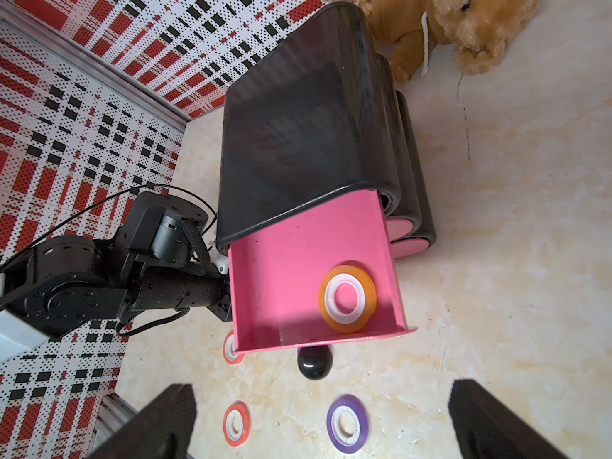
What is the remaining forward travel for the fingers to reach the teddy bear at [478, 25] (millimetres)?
335 millimetres
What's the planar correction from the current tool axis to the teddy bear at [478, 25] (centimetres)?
right: 18.2 centimetres, then up: 15.6 centimetres
